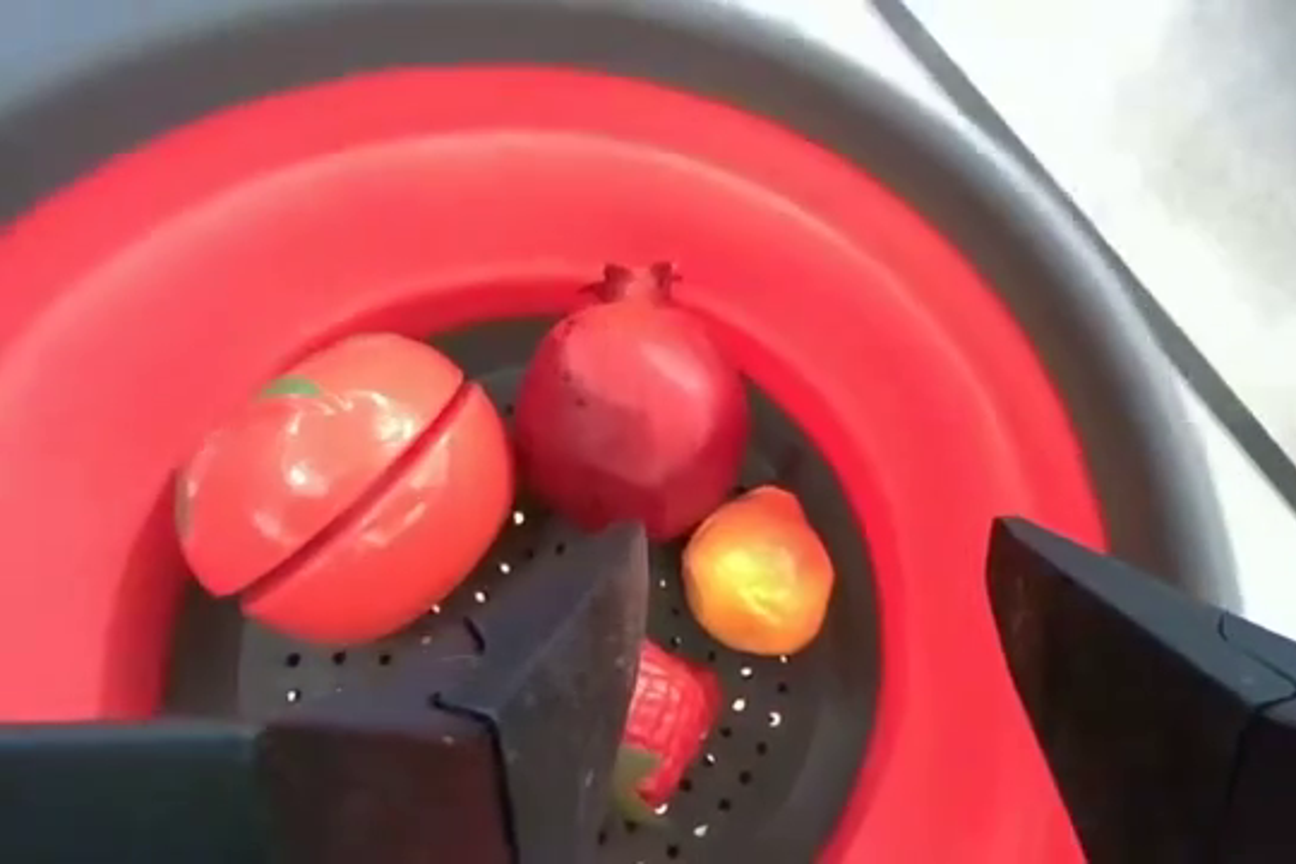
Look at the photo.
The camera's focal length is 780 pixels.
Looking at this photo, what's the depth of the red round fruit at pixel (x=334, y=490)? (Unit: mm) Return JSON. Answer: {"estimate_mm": 123}
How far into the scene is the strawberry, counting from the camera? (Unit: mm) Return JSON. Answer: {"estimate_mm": 140}
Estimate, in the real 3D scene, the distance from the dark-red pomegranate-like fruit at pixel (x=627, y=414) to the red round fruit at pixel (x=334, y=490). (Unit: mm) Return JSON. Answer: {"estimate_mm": 49}
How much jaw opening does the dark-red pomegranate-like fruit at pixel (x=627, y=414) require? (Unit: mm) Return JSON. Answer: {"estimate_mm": 45}
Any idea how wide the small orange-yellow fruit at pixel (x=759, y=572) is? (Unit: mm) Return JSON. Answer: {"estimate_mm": 29}
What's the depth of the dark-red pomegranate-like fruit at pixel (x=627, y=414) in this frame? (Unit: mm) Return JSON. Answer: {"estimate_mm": 141}
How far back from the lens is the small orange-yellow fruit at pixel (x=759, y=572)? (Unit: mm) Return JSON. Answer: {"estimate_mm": 148}
